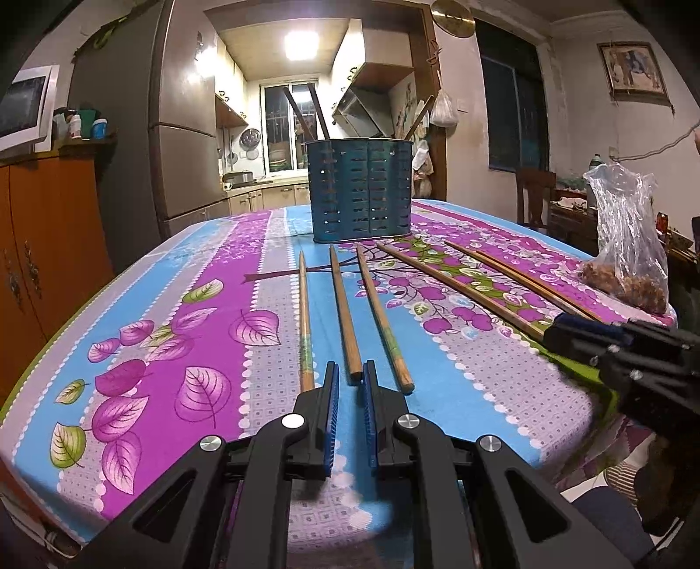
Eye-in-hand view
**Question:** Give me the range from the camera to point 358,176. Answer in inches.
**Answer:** 12.6

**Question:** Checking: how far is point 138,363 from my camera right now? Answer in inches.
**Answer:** 5.5

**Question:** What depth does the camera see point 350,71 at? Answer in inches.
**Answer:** 61.2

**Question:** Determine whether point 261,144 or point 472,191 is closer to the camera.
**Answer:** point 472,191

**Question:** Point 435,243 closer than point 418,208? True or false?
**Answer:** True.

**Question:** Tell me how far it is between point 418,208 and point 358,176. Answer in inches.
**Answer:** 13.8

